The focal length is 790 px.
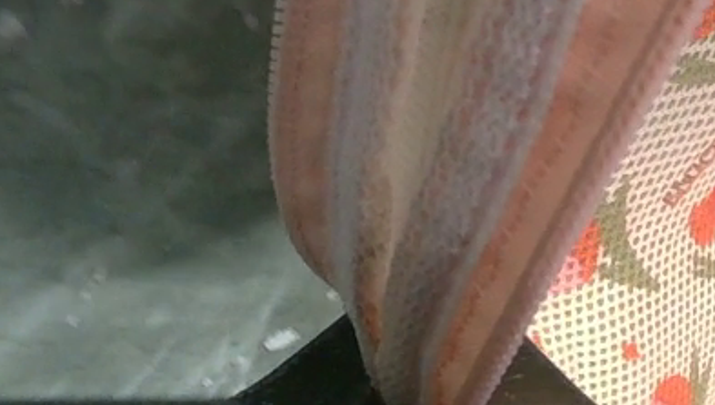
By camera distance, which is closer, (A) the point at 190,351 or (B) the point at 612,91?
(B) the point at 612,91

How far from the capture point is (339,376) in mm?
89

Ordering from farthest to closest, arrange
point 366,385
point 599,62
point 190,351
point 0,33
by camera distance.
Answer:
point 190,351, point 0,33, point 366,385, point 599,62

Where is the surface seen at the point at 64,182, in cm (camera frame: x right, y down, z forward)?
(-4.7, -0.3, 13.5)

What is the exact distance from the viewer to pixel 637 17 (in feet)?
0.205

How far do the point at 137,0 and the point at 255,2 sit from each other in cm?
1.9

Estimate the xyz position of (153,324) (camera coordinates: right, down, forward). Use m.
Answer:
(-0.039, 0.024, 0.164)

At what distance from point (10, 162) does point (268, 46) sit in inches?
1.74

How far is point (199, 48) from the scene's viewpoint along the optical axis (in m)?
0.133

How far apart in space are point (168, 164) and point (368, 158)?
62 millimetres

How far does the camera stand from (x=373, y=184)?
0.296 feet

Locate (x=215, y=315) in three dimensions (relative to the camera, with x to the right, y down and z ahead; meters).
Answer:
(-0.029, 0.024, 0.172)

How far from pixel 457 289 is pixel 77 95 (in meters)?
0.076

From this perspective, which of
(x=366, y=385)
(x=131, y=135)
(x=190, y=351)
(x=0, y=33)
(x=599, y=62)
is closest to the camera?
(x=599, y=62)

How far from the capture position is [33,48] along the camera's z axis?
119mm

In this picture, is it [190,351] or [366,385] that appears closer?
[366,385]

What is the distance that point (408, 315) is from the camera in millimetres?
82

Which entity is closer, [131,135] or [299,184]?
[299,184]

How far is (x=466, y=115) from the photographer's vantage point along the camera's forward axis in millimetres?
73

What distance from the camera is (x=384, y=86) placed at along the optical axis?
0.291 ft

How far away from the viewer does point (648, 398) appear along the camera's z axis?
0.640 ft
